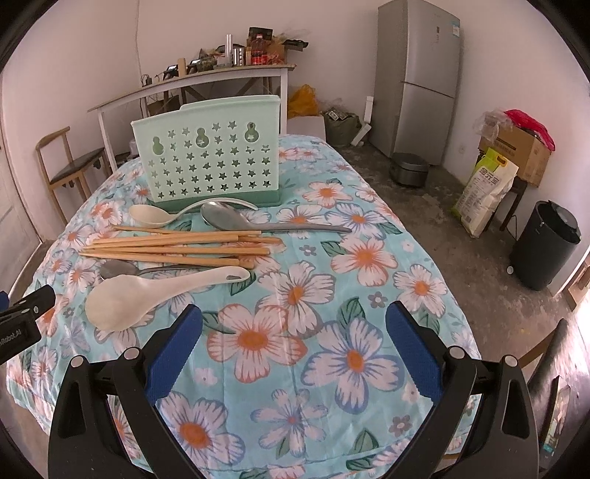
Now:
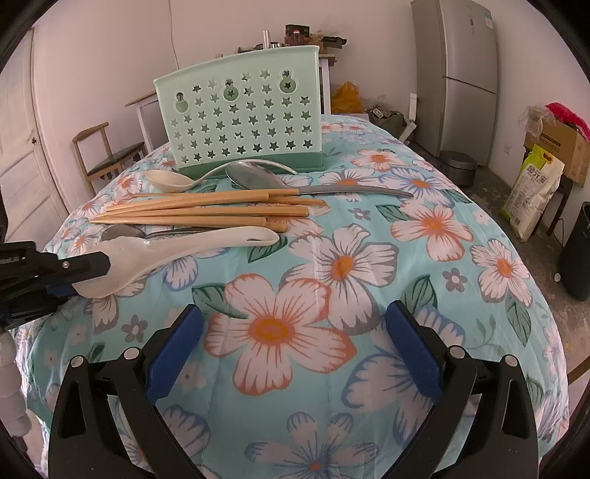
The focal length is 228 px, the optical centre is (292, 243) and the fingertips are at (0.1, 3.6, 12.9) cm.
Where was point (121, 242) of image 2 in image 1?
[124, 281]
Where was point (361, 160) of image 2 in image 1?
[311, 194]
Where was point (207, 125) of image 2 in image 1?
[180, 167]
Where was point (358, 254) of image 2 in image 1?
[307, 283]
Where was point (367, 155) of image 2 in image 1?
[317, 189]
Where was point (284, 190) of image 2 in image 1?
[250, 231]
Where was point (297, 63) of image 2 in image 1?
[260, 115]
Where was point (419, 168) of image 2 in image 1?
[361, 200]
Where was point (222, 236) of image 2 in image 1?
[208, 276]
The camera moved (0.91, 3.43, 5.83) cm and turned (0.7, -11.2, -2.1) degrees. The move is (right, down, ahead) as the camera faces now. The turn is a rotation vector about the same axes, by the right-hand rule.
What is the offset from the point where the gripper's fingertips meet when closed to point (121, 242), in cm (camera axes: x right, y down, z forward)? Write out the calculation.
In image 1: (124, 281)
Lens distortion: too large to triangulate
Estimated depth: about 14.9 cm
Right of the camera: about -14.1 cm
Down from the camera: about -0.1 cm
From the fingertips = (right, down, depth) - fingertips = (-14.1, -0.1, 14.9) - (0.1, 3.6, 12.9) = (-14.2, -3.7, 2.0) cm
If I closed now, would that point be between the fingertips? no
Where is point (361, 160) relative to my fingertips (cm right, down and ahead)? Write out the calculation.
In image 1: (311, 194)
Lens distortion: too large to triangulate
Estimated depth: about 24.4 cm
Right of the camera: about 8.1 cm
Down from the camera: about -9.7 cm
From the fingertips = (right, down, depth) - fingertips = (8.1, -9.7, 24.4) - (0.1, 3.6, 12.9) = (8.0, -13.3, 11.5) cm
If I closed now, would that point be between the fingertips? no
